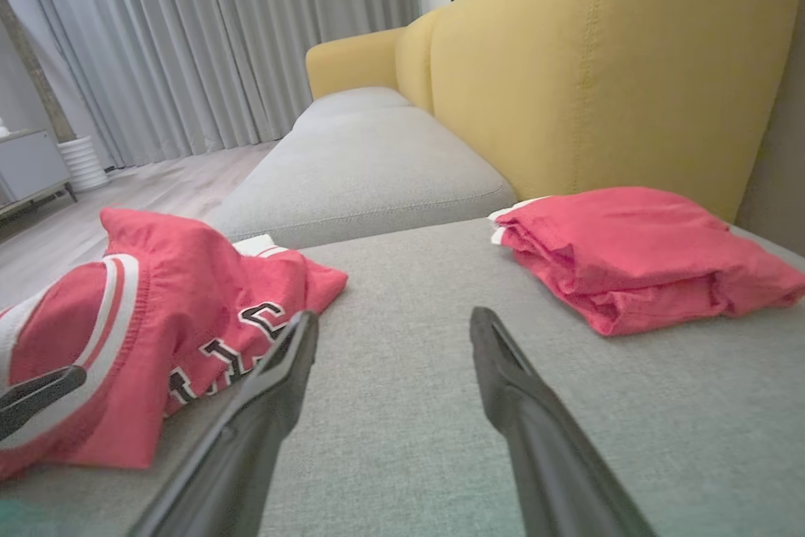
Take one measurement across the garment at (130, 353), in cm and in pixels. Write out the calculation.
True size ≈ 9.1 cm
Edge pixels: (62, 276), (179, 408)
Size in the image = √((179 - 62)² + (408 - 276)²) = 176 px
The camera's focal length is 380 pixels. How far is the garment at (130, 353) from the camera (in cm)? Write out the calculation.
Depth = focal length × true size / size in the image = 380 × 9.1 / 176 = 19.6 cm
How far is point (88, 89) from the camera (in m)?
3.136
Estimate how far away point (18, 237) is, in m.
2.058
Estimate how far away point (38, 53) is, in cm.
279.5
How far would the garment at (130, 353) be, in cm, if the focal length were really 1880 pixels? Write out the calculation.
Depth = focal length × true size / size in the image = 1880 × 9.1 / 176 = 97.2 cm
